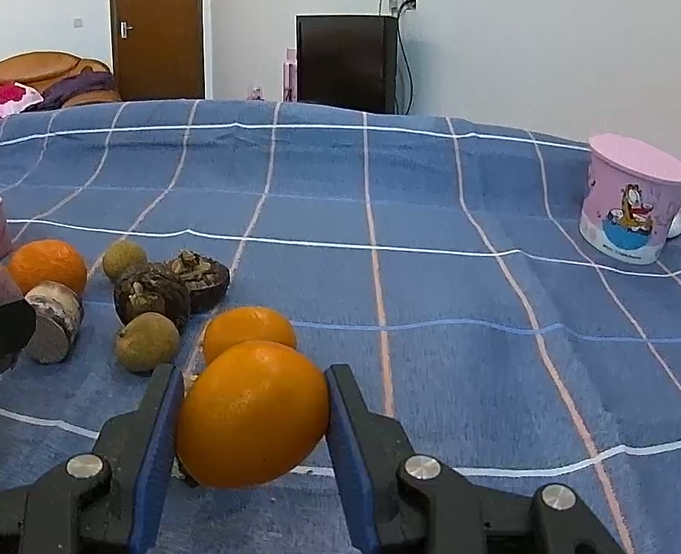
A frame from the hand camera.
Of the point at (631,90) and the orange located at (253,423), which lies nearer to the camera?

the orange located at (253,423)

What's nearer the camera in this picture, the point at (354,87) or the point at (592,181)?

the point at (592,181)

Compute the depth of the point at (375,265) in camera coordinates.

30 cm

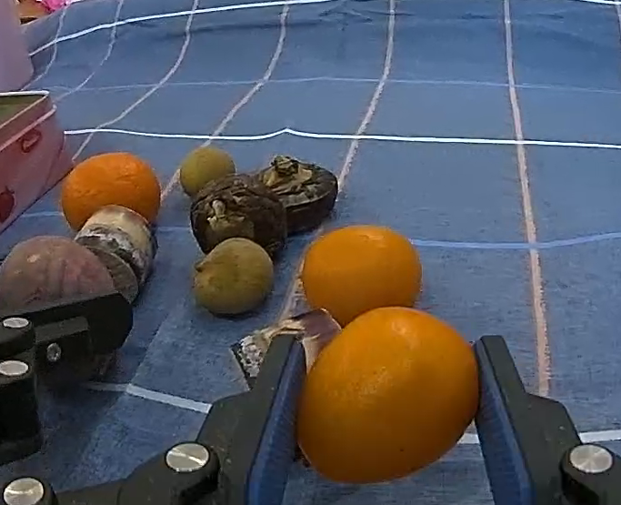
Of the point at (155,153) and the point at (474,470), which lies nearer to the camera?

the point at (474,470)

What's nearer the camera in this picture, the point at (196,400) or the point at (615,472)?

the point at (615,472)

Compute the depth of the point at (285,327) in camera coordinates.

15 cm

